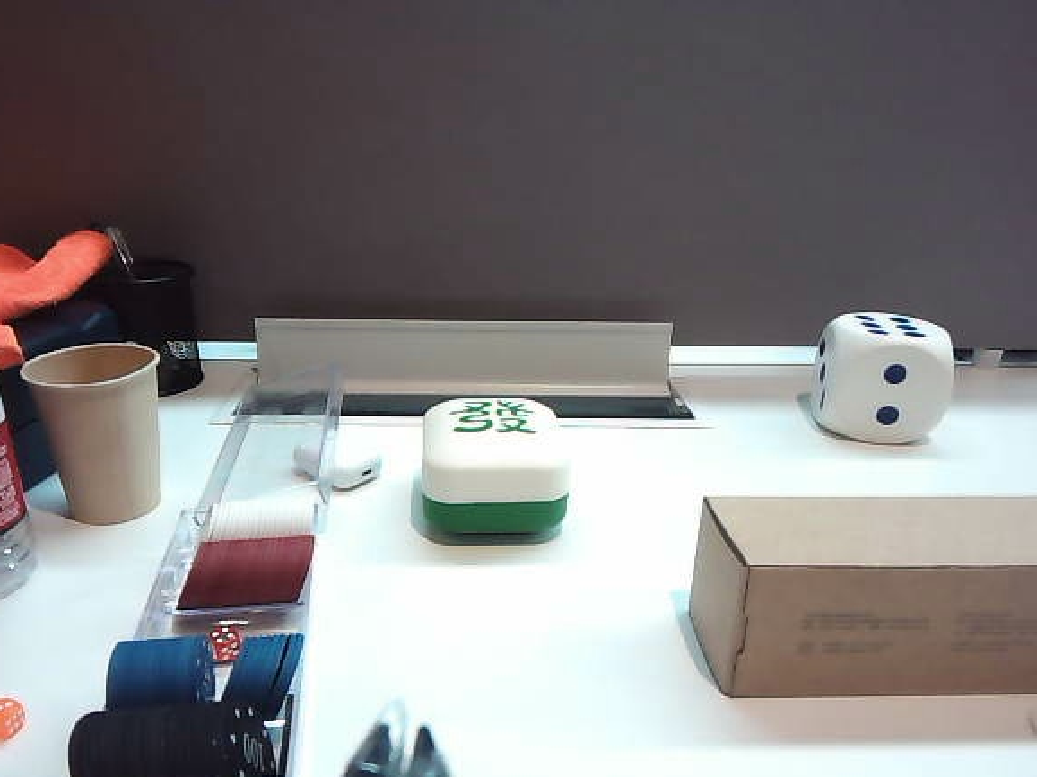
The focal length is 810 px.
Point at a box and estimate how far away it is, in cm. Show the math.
Position in the image: (876, 602)
Endpoints: (862, 497), (862, 695)
Apparent size = 695 - 497 = 198 px
Physical size ≈ 9.0 cm
Depth = focal length × physical size / apparent size = 810 × 9.0 / 198 = 36.8 cm
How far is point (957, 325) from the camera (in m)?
0.761
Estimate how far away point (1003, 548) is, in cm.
35.4
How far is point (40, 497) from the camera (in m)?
0.526
